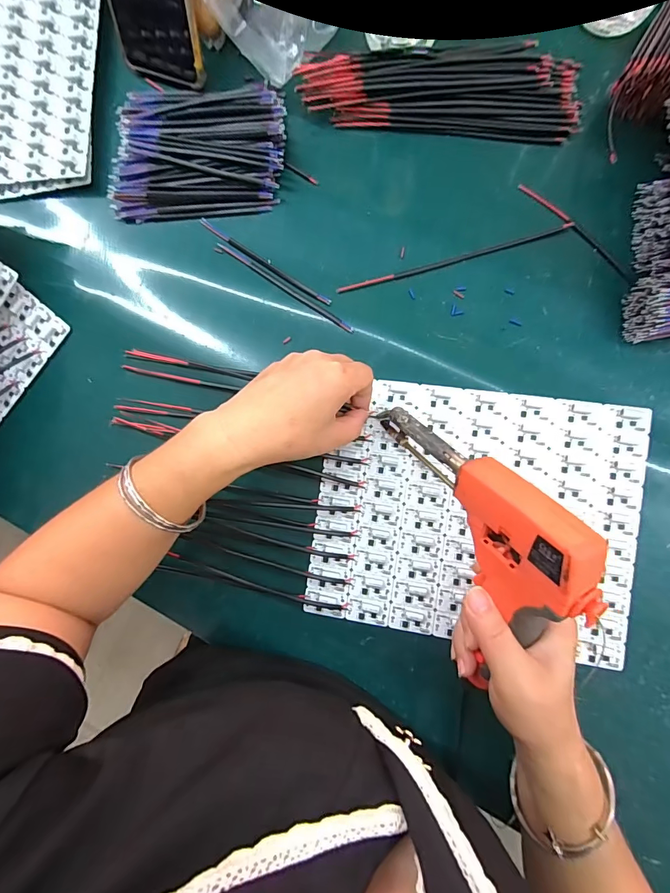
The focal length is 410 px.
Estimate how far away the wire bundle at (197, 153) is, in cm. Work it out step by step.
Endpoints: (112, 160), (284, 160)
Real span ≈ 15.3 cm
Span in pixels = 284 − 112 = 172 px
Distance = focal length × real span ÷ span in pixels = 410 × 15.3 ÷ 172 = 36.5 cm
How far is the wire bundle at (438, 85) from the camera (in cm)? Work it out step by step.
Endpoints: (294, 72), (577, 96)
Real span ≈ 23.6 cm
Span in pixels = √((577 − 294)² + (96 − 72)²) = 284 px
Distance = focal length × real span ÷ span in pixels = 410 × 23.6 ÷ 284 = 34.1 cm
